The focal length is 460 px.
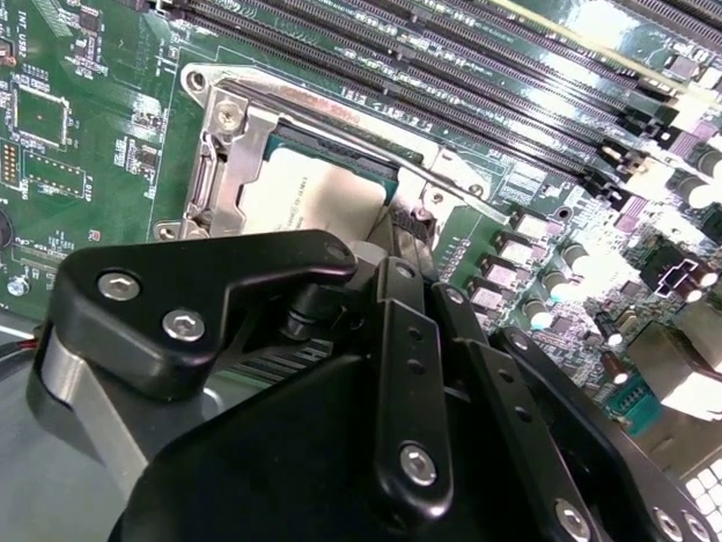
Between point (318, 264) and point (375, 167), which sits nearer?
point (318, 264)

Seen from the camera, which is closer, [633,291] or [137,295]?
[137,295]

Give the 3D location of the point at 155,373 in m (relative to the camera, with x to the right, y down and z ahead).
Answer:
(-0.031, 0.016, 0.069)

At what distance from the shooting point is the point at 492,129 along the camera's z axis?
0.140 metres

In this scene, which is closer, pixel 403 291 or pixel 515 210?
pixel 403 291

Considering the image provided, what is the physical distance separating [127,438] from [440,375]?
5.2 centimetres

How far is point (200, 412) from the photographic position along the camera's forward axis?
2.90 inches

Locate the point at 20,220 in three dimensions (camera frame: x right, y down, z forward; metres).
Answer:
(-0.124, -0.018, 0.165)

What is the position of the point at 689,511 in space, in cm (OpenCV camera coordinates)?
(6.1, 4.5, 8.5)

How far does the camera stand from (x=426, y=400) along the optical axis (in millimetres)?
77

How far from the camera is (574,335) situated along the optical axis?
0.183 m

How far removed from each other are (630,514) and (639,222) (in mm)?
108

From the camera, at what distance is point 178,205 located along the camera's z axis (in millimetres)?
159

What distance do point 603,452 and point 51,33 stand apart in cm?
18.0

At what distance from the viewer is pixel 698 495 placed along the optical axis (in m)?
0.166

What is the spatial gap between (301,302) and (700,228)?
0.142m

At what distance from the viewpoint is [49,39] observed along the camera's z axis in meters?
0.133

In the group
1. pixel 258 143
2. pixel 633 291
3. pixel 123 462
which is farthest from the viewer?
pixel 633 291

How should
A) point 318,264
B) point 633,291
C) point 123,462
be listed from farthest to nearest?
point 633,291 > point 318,264 > point 123,462

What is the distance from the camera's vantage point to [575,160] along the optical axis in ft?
0.473

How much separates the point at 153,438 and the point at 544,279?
0.143m

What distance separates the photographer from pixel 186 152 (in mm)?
149
